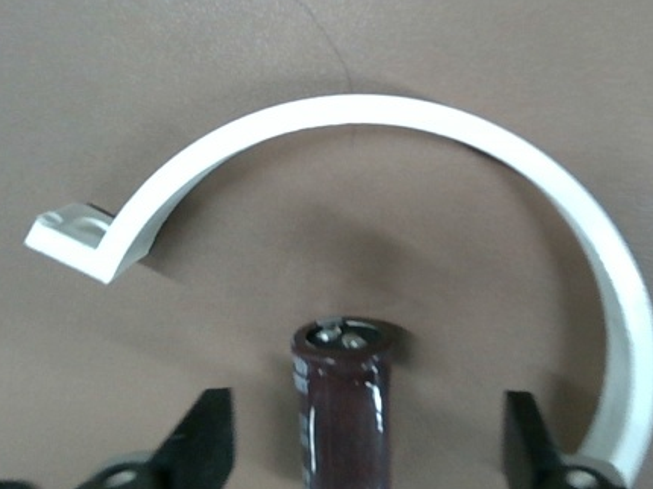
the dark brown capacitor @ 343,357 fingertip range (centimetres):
2.3
